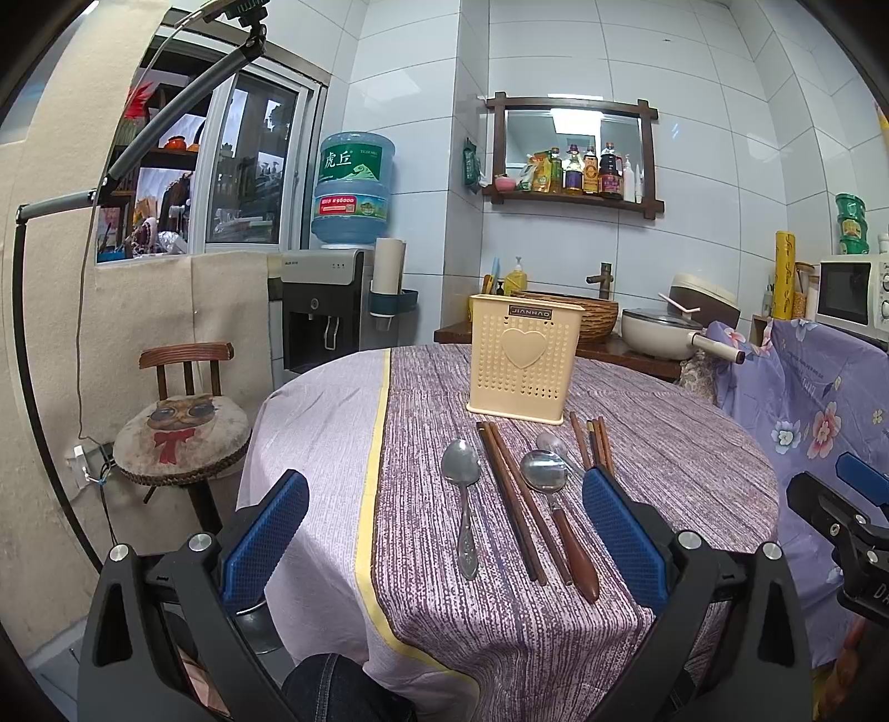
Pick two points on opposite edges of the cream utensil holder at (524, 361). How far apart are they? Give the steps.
Physical size ≈ 12.9 cm
Edge pixels: (472, 352), (572, 366)
Size in pixels = √((572 - 472)² + (366 - 352)²) = 101 px
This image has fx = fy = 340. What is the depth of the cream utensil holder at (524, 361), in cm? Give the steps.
Depth = focal length × physical size / size in pixels = 340 × 12.9 / 101 = 43.4 cm
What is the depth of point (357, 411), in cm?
42.7
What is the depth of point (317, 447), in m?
0.332
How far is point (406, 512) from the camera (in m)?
0.251
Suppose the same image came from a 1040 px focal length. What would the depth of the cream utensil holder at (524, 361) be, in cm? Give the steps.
Depth = focal length × physical size / size in pixels = 1040 × 12.9 / 101 = 132.8 cm
